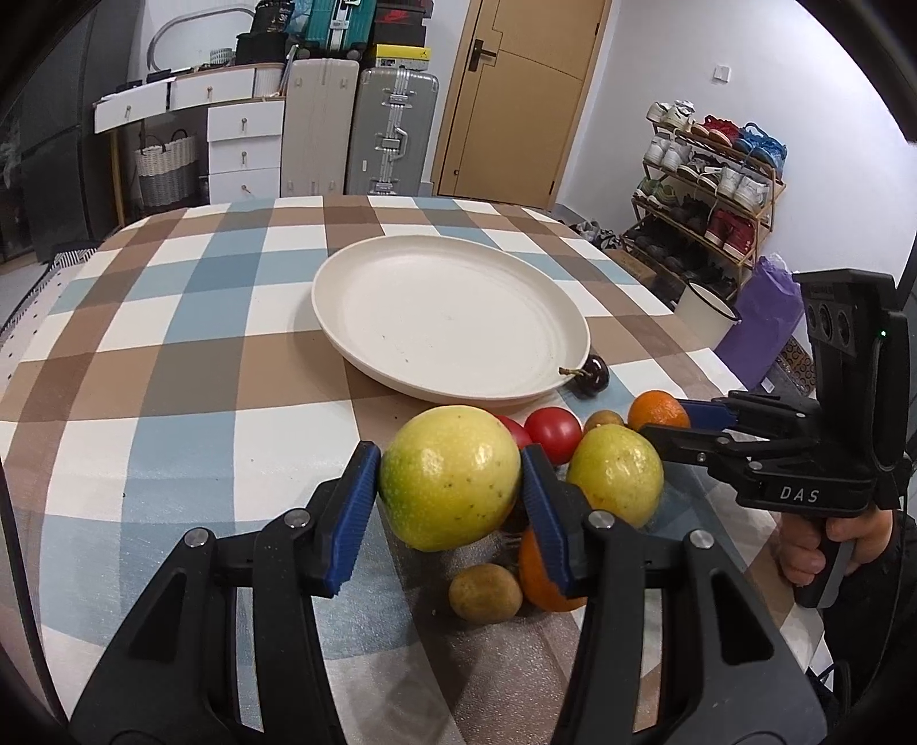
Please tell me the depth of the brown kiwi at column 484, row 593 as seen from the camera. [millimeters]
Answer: Approximately 109 mm
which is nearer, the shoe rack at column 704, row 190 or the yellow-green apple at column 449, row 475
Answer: The yellow-green apple
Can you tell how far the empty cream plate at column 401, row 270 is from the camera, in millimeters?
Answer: Approximately 311 mm
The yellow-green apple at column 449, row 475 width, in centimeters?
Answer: Approximately 4.8 cm
